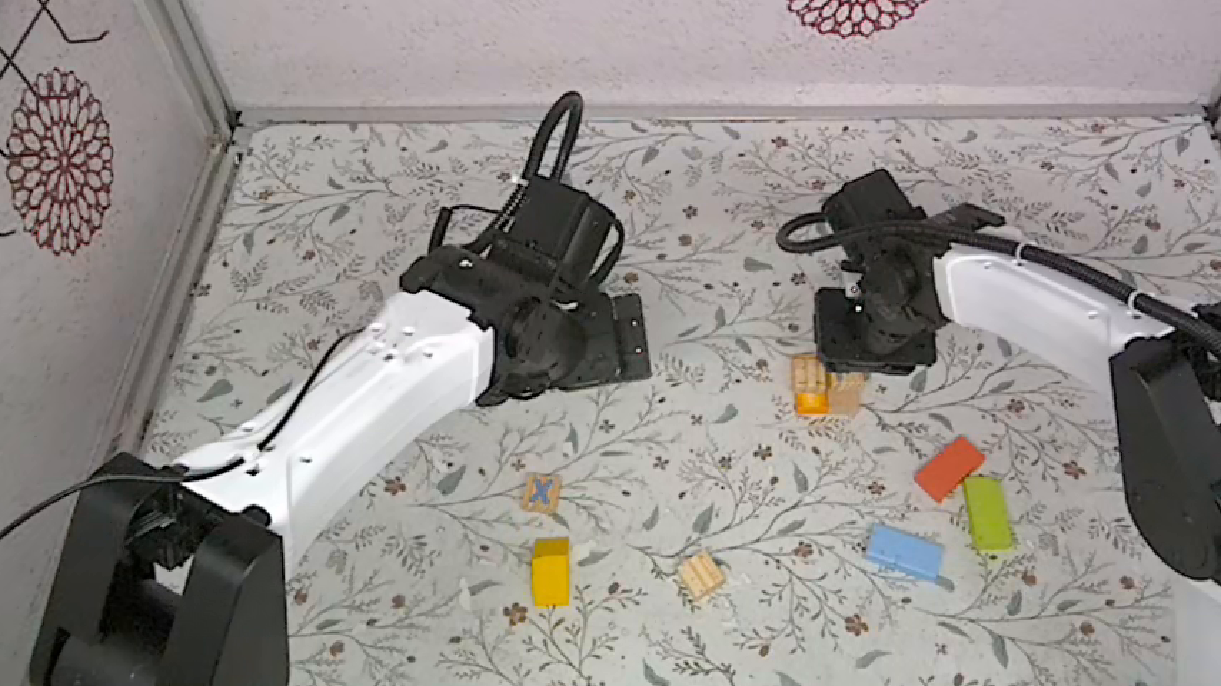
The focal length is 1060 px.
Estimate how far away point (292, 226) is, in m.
1.14
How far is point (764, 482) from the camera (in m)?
0.95
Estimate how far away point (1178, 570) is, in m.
0.57
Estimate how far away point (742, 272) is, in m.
1.10
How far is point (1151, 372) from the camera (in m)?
0.54
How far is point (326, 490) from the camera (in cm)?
50.5
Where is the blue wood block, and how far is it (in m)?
(890, 548), 0.902 m
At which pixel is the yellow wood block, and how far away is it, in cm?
(551, 562), 88.4 cm
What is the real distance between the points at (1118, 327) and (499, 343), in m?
0.35
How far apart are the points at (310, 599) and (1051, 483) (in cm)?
64.8
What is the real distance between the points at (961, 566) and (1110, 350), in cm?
39.6
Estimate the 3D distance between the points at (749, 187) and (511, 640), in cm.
53.1
